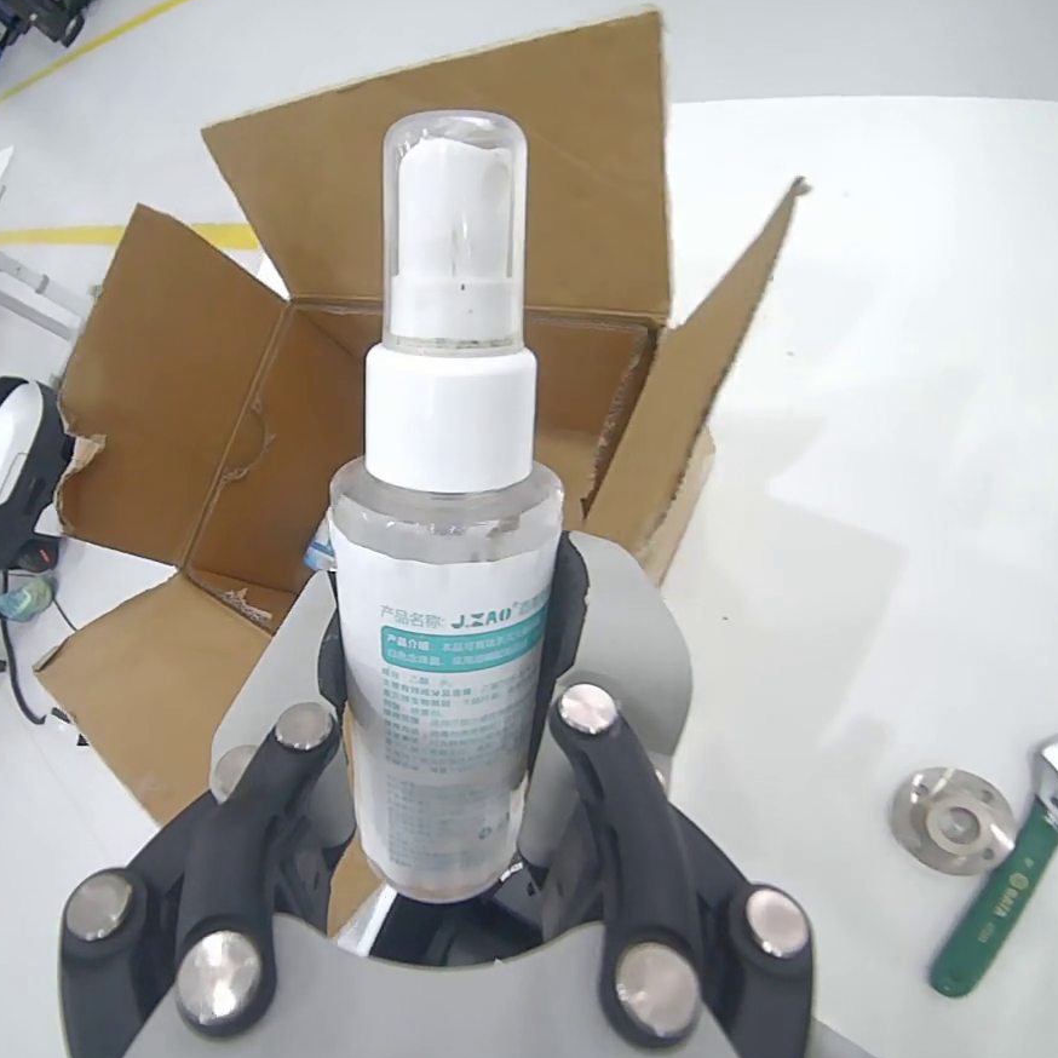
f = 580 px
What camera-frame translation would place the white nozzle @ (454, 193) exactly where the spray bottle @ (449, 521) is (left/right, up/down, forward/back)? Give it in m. left 0.001 / down 0.043 / forward 0.011
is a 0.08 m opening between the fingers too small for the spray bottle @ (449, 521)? No
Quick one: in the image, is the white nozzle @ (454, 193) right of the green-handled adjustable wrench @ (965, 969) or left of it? left
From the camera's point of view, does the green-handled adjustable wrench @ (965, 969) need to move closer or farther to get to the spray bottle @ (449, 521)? closer
